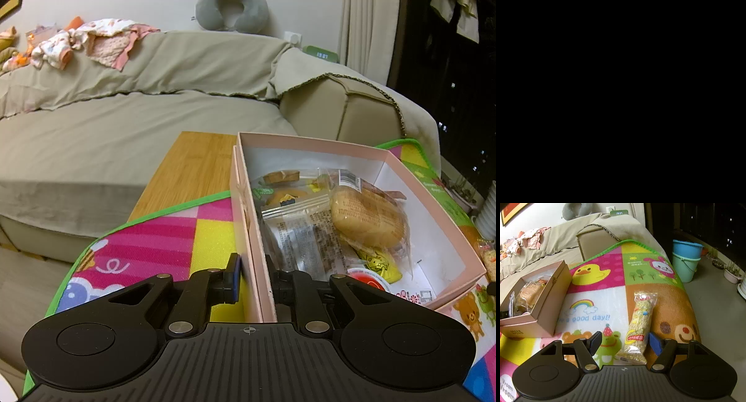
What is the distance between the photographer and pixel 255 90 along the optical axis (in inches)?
33.33

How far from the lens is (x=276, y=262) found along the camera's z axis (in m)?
0.142

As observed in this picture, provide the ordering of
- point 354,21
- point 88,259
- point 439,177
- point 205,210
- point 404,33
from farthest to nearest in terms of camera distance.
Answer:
point 354,21 > point 404,33 > point 439,177 > point 205,210 > point 88,259

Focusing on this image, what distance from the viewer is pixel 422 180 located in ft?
1.184

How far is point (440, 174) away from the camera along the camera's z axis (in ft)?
1.407

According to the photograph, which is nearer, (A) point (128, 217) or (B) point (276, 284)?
(B) point (276, 284)

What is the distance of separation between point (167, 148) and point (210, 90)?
50.4 centimetres

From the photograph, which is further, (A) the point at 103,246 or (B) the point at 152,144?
(B) the point at 152,144

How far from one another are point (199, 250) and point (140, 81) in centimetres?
91.0

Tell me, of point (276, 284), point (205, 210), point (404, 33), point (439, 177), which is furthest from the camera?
point (404, 33)

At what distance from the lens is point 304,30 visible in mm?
894

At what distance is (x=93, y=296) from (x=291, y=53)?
0.851 m

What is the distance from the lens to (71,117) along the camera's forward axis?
0.578 m

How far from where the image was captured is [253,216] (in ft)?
0.408

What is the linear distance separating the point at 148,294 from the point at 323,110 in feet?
1.551

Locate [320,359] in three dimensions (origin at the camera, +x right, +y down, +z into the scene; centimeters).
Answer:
(1.7, 3.8, 4.6)

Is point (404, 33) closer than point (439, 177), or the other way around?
point (439, 177)

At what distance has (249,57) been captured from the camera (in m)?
0.786

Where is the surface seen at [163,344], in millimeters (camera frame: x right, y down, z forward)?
(-24, 39, 52)

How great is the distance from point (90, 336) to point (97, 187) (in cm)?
44.7

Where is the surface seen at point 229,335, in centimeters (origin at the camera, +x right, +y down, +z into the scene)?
(-0.5, 3.6, 5.6)

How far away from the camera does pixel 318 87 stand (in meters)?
0.457
